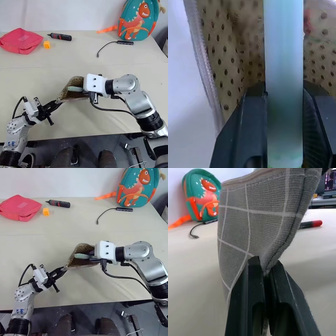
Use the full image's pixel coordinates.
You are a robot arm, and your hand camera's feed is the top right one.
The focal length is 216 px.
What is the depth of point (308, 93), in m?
0.081
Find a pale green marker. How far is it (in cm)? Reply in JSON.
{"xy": [284, 48], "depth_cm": 8.5}
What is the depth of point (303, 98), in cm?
8.8
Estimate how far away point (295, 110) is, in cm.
8.8
